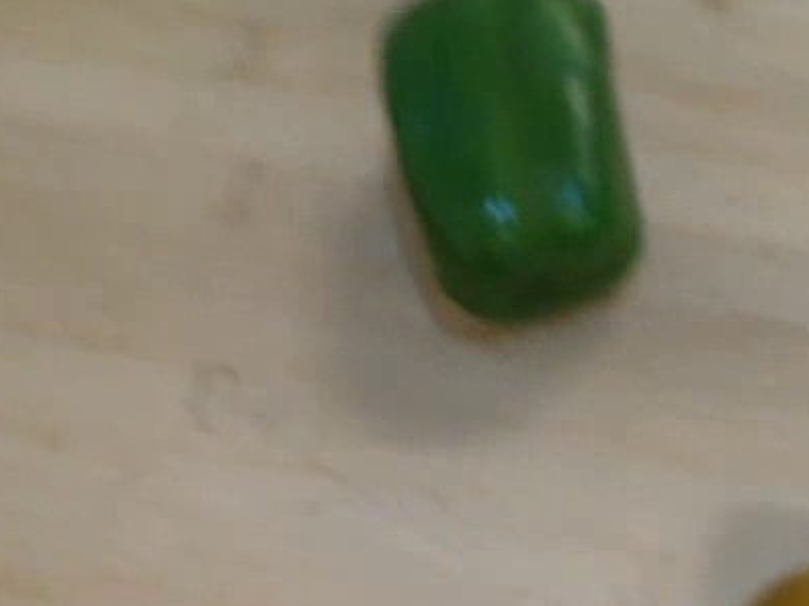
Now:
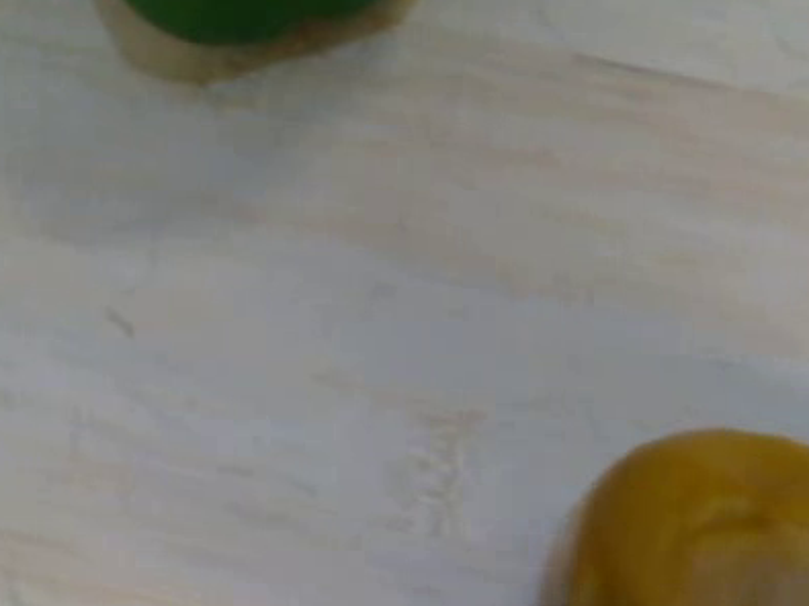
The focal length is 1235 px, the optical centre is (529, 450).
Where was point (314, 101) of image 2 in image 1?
[560, 349]
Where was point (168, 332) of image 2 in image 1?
[468, 504]
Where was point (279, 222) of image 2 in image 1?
[539, 429]
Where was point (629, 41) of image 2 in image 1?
[772, 306]
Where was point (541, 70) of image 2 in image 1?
[712, 326]
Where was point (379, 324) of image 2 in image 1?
[607, 497]
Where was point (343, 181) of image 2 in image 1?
[580, 401]
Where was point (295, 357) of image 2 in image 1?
[552, 519]
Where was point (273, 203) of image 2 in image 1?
[535, 417]
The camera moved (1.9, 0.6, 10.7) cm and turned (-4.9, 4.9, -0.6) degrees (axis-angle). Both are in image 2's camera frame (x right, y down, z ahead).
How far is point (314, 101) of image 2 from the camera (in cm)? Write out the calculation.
In image 1: (560, 349)
Lens distortion: small
Without the rotation = (560, 349) rotated by (4.9, -4.9, 0.6) degrees = (456, 241)
Shift in x = 456 − 314 = 142 px
Pixels from centre = 456 − 529 = -73 px
Depth = (focal length × move right − pixels from centre × move ahead) ÷ shift = (1235 × 1.9 − (-73) × 10.7) ÷ 142 = (2346.5 − (-781.1)) ÷ 142 = 3127.6 ÷ 142 = 22.0 cm
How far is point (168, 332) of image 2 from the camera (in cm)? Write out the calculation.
In image 1: (468, 504)
Lens distortion: small
Without the rotation = (468, 504) rotated by (4.9, -4.9, 0.6) degrees = (361, 397)
Shift in x = 361 − 168 = 193 px
Pixels from centre = 361 − 529 = -168 px
Depth = (focal length × move right − pixels from centre × move ahead) ÷ shift = (1235 × 1.9 − (-168) × 10.7) ÷ 193 = (2346.5 − (-1797.6)) ÷ 193 = 4144.1 ÷ 193 = 21.5 cm
